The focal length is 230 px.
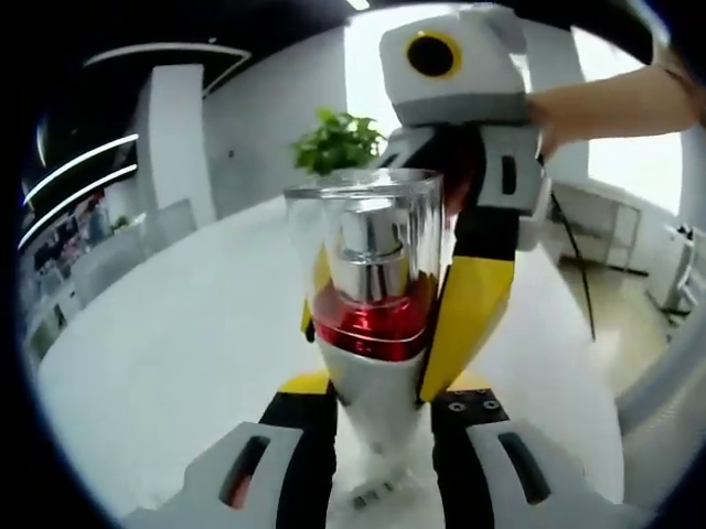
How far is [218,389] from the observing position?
169mm

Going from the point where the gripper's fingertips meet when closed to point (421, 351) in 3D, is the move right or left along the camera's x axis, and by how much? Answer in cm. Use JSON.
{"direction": "right", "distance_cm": 1.8}

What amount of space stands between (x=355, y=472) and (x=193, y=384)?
0.615 feet

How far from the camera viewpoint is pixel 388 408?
0.260 feet

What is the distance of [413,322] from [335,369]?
0.108 ft

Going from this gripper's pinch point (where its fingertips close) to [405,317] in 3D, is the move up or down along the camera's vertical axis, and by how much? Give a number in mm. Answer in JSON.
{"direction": "up", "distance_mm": 37}

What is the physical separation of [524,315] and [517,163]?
0.23 m

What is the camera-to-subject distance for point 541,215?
0.07m

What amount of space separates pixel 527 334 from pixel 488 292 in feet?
0.67

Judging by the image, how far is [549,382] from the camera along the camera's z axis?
15.1 cm

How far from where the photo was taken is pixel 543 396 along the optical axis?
0.465 feet

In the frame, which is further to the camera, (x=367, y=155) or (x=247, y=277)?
(x=367, y=155)

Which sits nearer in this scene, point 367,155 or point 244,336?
point 244,336

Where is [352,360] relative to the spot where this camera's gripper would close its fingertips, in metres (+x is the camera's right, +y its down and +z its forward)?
(-0.005, -0.023, -0.056)

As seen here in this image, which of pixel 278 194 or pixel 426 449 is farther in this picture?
pixel 278 194

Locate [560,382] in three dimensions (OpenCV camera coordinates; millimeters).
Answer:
(171, 103, 146)

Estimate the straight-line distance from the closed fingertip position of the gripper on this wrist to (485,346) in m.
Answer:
0.14

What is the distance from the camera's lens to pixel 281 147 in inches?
84.42

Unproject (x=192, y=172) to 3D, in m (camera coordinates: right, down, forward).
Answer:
(-1.923, -1.039, 1.731)

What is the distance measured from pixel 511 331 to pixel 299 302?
0.862 ft

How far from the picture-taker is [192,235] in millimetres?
739

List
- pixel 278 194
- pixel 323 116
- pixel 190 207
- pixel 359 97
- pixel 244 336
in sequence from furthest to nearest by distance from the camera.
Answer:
pixel 278 194 → pixel 359 97 → pixel 190 207 → pixel 323 116 → pixel 244 336

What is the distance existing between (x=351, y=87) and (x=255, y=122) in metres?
1.19

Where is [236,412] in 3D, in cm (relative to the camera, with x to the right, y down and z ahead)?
(-12.2, 12.4, 15.0)

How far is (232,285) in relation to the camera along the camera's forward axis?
350mm

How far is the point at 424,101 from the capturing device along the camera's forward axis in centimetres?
9.6

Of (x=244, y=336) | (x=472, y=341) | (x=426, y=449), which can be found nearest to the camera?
(x=472, y=341)
